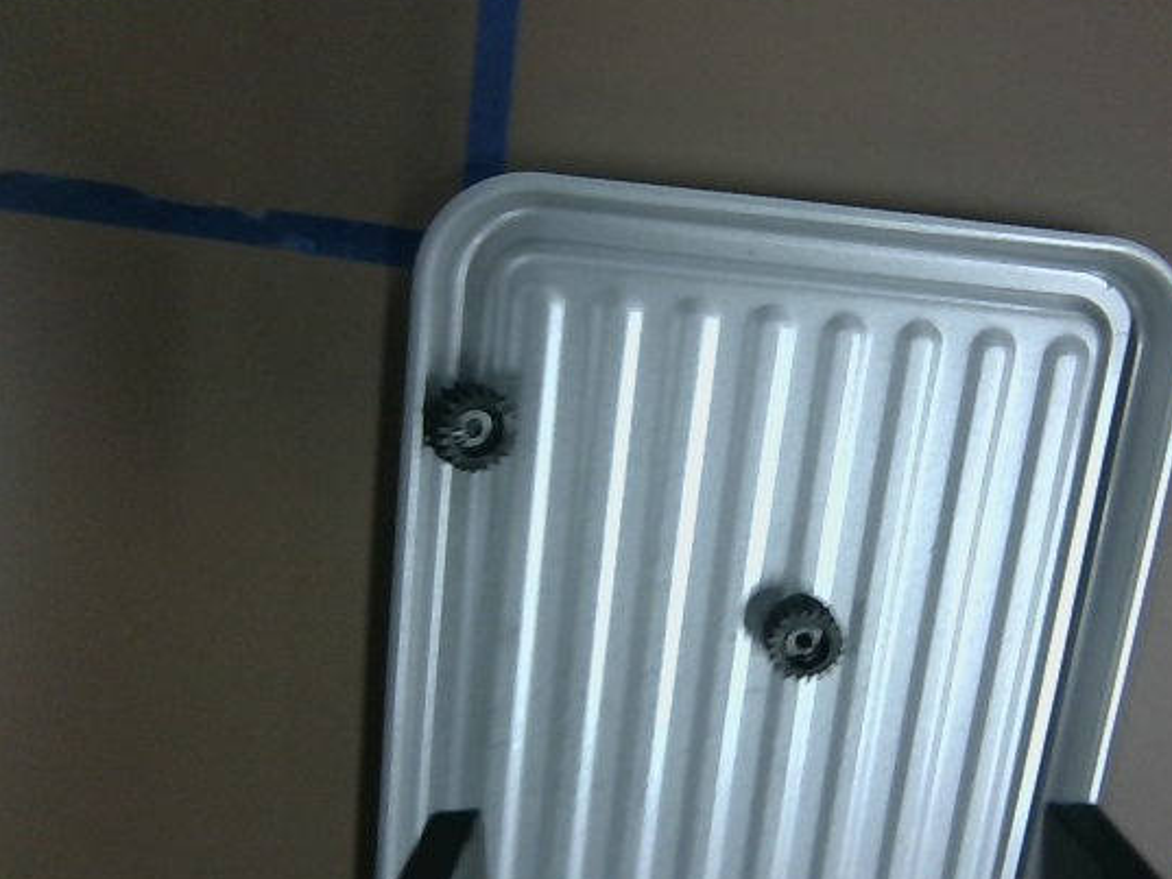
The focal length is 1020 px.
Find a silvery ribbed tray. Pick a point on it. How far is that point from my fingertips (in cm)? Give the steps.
Where the fingertips would meet: pixel (757, 838), depth ~ 16.0 cm
Silvery ribbed tray: pixel (535, 245), depth ~ 25.7 cm
Ahead = object depth - fingertip depth = 25.7 - 16.0 = 9.7 cm
Right of the fingertips ~ -4.9 cm
Down from the fingertips ~ -11.5 cm
Distance = sqrt(ahead**2 + right**2 + down**2) = sqrt(9.7**2 + (-4.9)**2 + (-11.5)**2) = 15.8 cm
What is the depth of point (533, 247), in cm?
25.7
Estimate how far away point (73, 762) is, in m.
0.284
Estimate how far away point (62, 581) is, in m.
0.272
